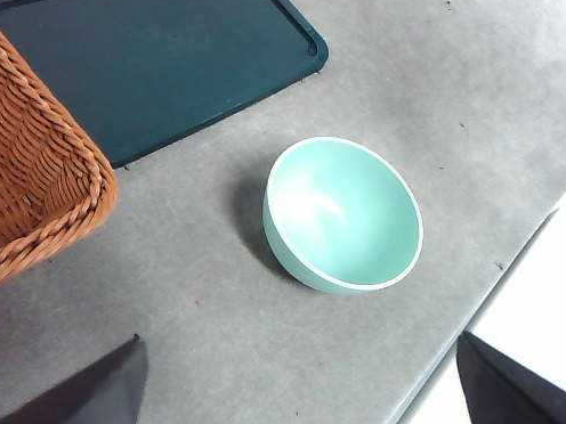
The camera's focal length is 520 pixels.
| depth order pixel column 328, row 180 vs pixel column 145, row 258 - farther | pixel column 328, row 180 |
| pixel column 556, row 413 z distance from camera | 82mm |
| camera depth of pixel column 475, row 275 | 449mm |
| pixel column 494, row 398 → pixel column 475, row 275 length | 374mm |
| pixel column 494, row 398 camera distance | 98mm |
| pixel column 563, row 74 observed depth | 669mm |
